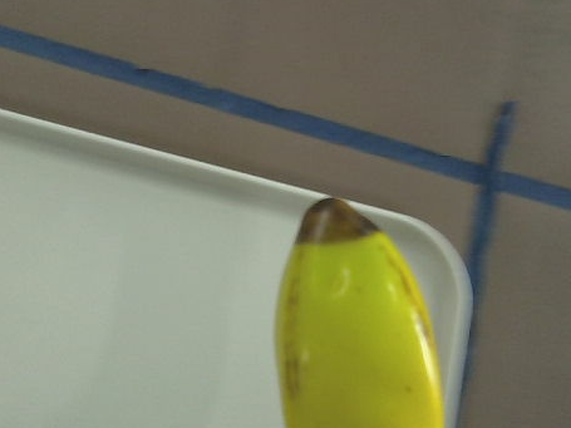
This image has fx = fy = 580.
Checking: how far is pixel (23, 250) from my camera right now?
Its depth is about 26.6cm.
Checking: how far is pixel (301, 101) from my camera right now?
Its depth is about 28.2cm.
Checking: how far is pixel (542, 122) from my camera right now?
Its depth is about 29.0cm.
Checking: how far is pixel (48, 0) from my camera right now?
Its depth is about 27.7cm.
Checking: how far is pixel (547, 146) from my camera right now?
Its depth is about 28.9cm.
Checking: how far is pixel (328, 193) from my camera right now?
Its depth is about 27.9cm.
